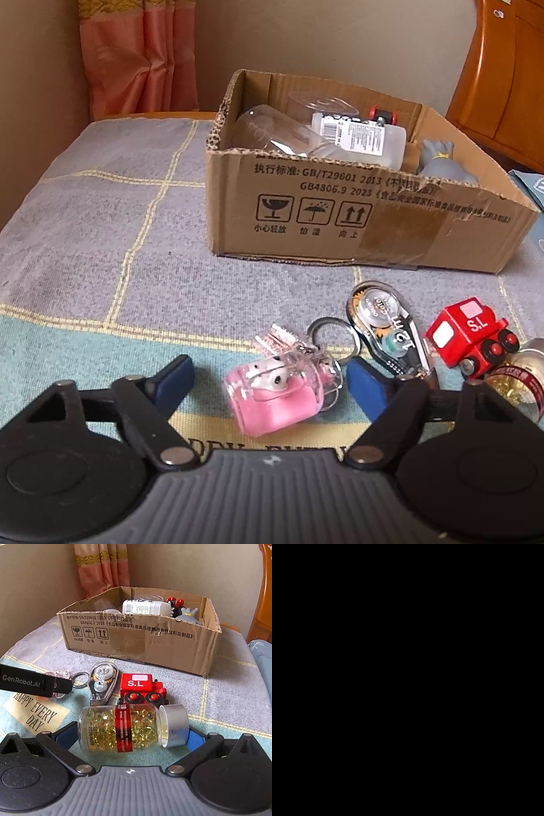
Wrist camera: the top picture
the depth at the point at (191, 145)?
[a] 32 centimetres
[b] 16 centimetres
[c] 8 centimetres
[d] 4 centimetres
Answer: [a] 32 centimetres
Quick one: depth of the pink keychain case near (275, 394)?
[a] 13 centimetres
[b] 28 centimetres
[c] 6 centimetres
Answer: [a] 13 centimetres
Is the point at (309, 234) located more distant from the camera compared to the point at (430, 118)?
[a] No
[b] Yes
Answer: [a] No
